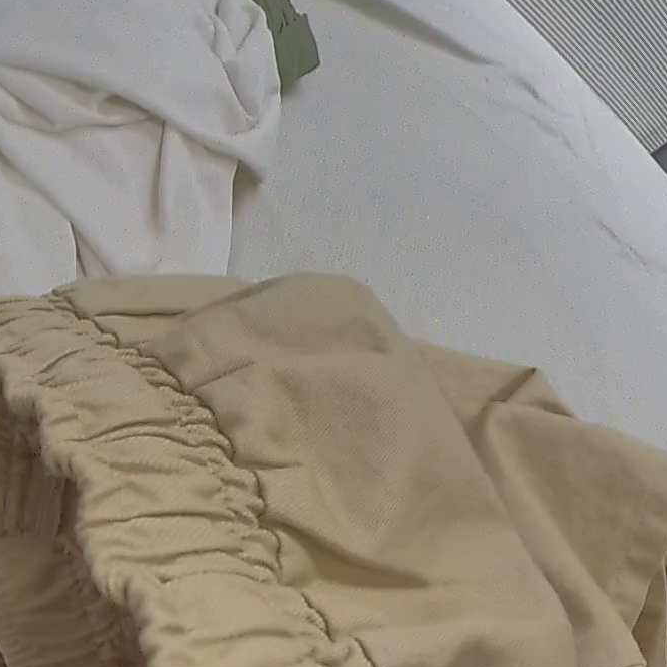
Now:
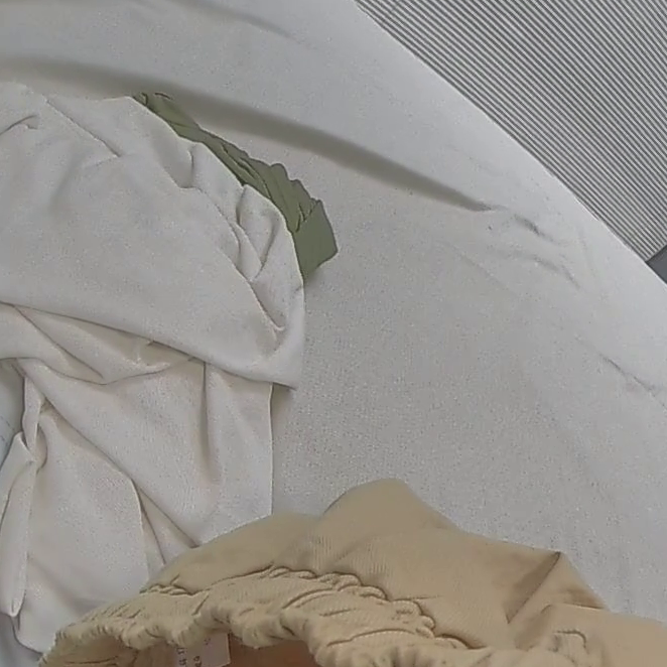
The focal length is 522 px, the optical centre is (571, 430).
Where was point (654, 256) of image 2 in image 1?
[657, 149]
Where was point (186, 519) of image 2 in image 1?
[123, 268]
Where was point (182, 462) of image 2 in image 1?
[128, 213]
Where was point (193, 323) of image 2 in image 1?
[157, 83]
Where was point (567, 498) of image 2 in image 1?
[551, 343]
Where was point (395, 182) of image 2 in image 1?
[387, 22]
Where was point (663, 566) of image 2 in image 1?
[647, 431]
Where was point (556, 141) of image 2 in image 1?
[562, 21]
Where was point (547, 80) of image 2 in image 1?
out of view
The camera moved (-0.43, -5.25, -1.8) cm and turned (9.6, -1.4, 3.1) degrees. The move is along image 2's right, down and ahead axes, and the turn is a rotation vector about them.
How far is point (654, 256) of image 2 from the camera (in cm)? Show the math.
Same point in image 1: (657, 149)
Lens distortion: too large to triangulate
Depth ≈ 152.2 cm
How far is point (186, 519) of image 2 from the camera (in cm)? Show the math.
Same point in image 1: (123, 268)
Lens distortion: too large to triangulate
Depth ≈ 15.8 cm
